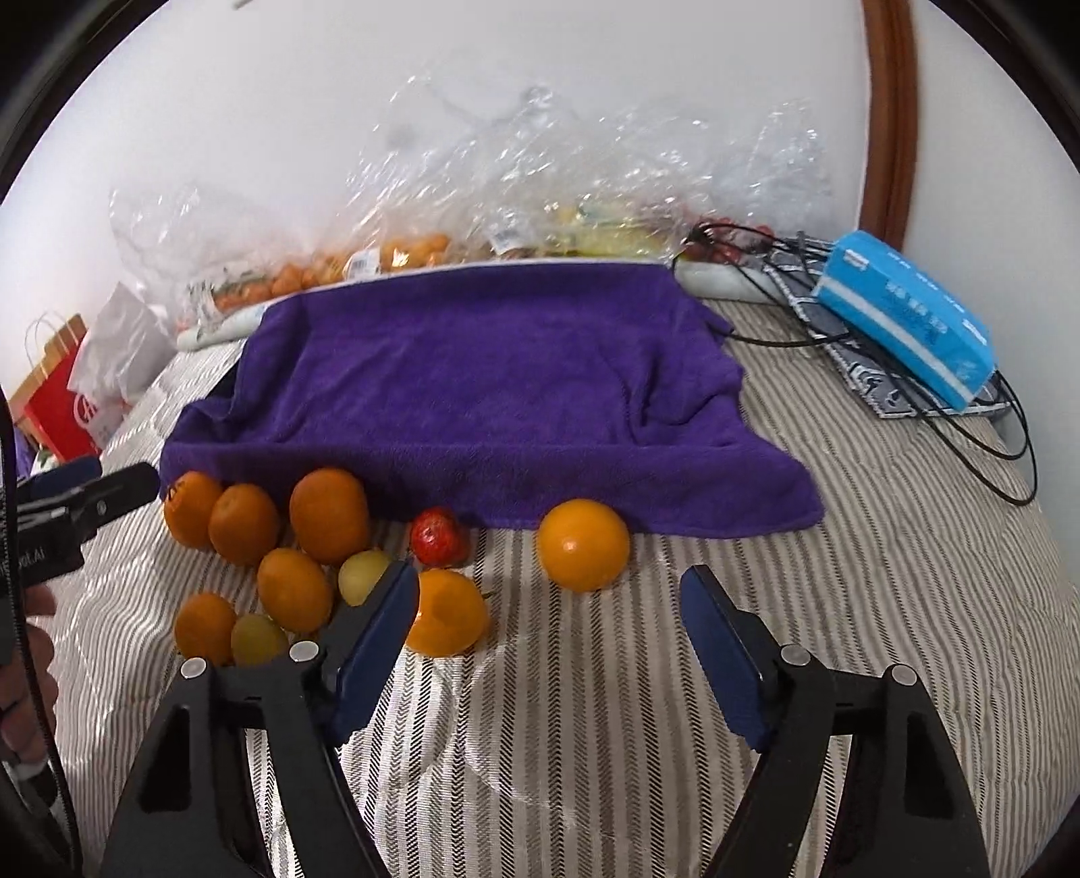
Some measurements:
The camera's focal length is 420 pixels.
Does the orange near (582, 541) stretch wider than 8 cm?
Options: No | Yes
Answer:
No
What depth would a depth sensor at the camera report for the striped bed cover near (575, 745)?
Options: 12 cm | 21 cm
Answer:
12 cm
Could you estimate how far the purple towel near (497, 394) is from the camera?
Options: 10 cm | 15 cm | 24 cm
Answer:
24 cm
